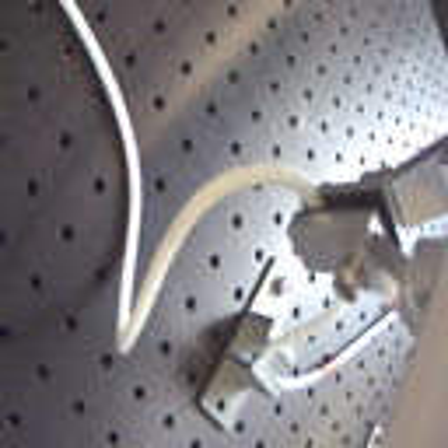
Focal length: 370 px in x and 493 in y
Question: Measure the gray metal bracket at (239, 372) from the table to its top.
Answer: About 0.029 metres

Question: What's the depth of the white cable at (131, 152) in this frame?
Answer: About 0.185 metres

